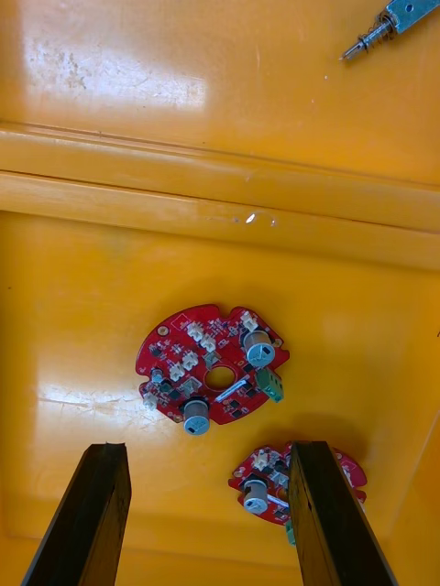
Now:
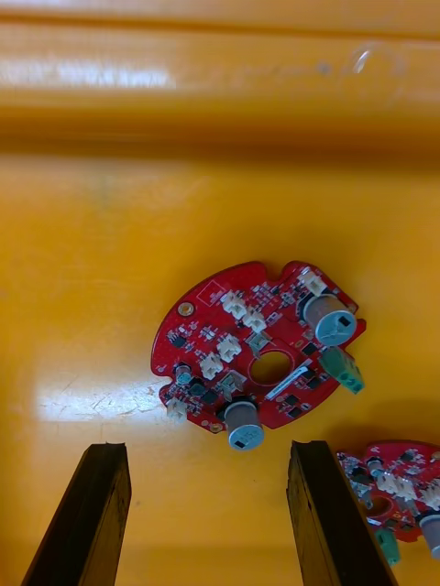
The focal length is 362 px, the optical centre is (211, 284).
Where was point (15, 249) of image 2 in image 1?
[52, 277]
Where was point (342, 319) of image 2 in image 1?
[265, 348]
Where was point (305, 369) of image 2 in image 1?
[245, 382]
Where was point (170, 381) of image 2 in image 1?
[147, 379]
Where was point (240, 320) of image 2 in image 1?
[198, 342]
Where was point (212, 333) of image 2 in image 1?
[179, 349]
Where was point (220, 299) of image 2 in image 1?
[186, 327]
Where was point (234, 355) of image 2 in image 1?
[192, 366]
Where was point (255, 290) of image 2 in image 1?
[211, 323]
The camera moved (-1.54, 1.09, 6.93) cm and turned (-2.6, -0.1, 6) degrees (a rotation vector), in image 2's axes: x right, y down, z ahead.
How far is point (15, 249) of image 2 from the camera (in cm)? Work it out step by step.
Match in image 1: (52, 277)
Lens distortion: small
Without the rotation = (52, 277) rotated by (2.6, 0.1, -6) degrees = (52, 277)
Disparity in x = 52 - 15 = 37 px
Pixels from centre = 52 - 211 = -159 px
Depth = (focal length * move right - pixels from centre * move ahead) / disparity = (362 * (-1.54) - (-159) * 6.93) / 37 = (-557.48 - (-1101.87)) / 37 = 544.39 / 37 = 14.7 cm
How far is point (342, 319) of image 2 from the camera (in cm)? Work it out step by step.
Match in image 1: (265, 348)
Lens distortion: small
Without the rotation = (265, 348) rotated by (2.6, 0.1, -6) degrees = (271, 325)
Disparity in x = 271 - 342 = -71 px
Pixels from centre = 271 - 211 = 60 px
Depth = (focal length * move right - pixels from centre * move ahead) / disparity = (362 * (-1.54) - 60 * 6.93) / (-71) = (-557.48 - 415.8) / (-71) = -973.28 / (-71) = 13.7 cm
